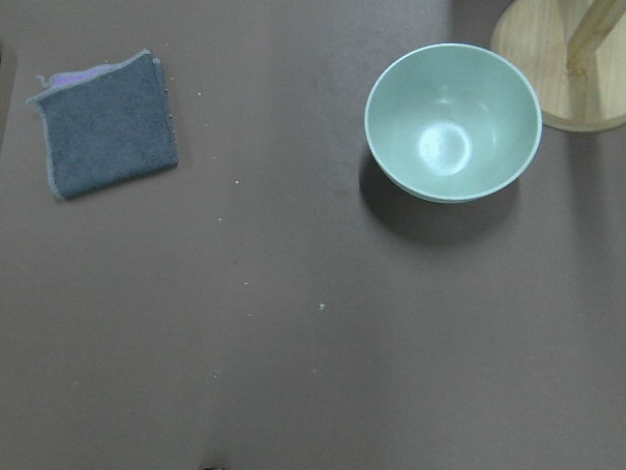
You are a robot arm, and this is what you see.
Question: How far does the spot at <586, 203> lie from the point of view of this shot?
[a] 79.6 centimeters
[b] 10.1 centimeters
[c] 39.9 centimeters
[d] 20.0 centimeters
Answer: [c] 39.9 centimeters

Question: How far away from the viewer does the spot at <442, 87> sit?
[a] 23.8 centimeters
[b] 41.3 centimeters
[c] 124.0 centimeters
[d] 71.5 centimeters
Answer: [b] 41.3 centimeters

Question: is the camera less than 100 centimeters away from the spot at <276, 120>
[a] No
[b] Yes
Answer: [b] Yes

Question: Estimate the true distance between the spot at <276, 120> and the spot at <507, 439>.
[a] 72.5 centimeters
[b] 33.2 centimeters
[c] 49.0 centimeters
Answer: [b] 33.2 centimeters

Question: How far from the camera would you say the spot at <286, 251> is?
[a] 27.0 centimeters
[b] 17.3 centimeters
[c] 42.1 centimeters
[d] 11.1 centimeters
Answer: [c] 42.1 centimeters

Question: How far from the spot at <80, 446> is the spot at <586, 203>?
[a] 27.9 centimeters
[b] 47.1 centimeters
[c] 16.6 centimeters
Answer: [b] 47.1 centimeters

